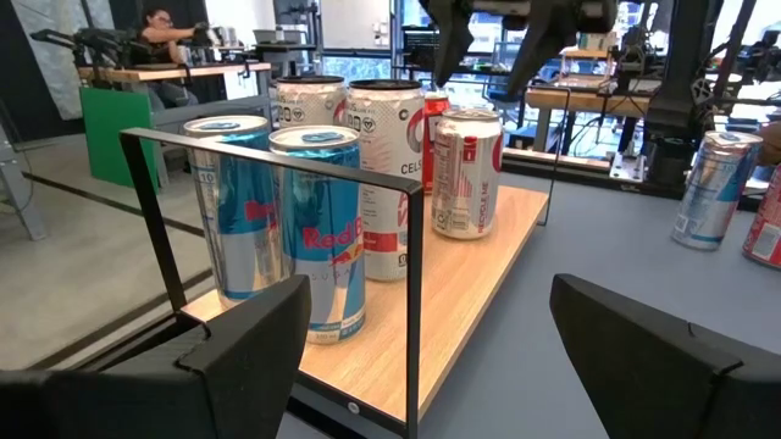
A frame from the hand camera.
Give the 3D distance separating the slim blue can seen at (321, 207) and the red can seen at (758, 250).

0.522 m

For a two-finger grasp, how wide is the Diet Coke can seen at (467, 148)?

Looks like 0.061 m.

length the Diet Coke can seen at (467, 148) please

Maybe 0.126 m.

How far is the slim blue can seen at (321, 207) from me, looking through this camera?

About 0.221 m.

